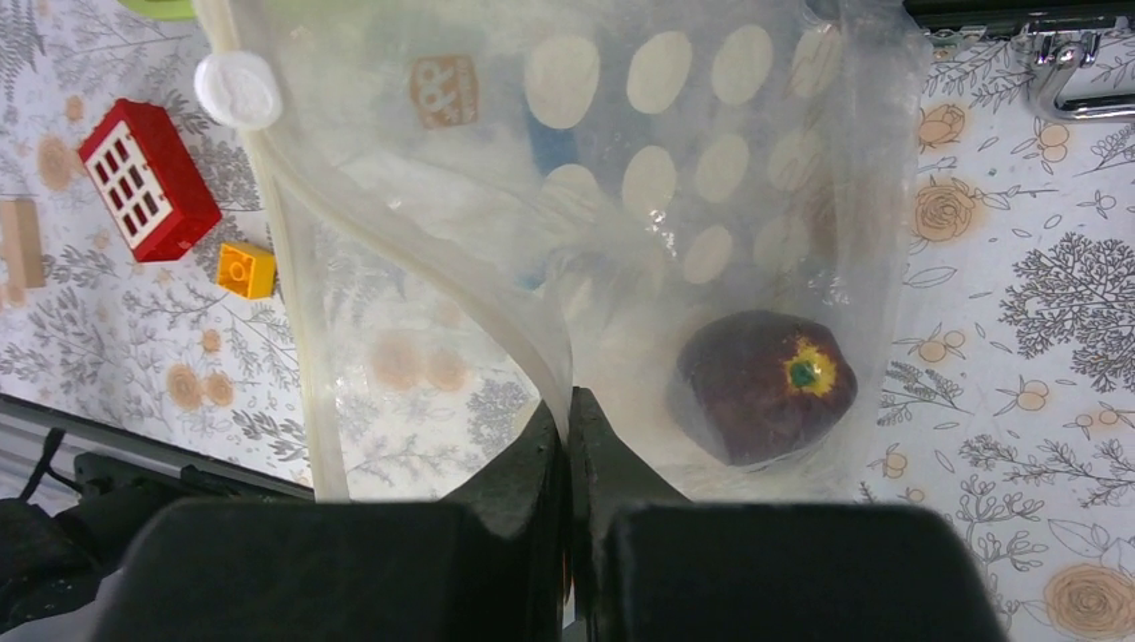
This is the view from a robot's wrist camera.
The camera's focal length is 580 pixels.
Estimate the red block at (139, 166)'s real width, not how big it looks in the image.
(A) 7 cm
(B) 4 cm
A
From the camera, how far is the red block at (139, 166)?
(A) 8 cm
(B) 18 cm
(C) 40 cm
C
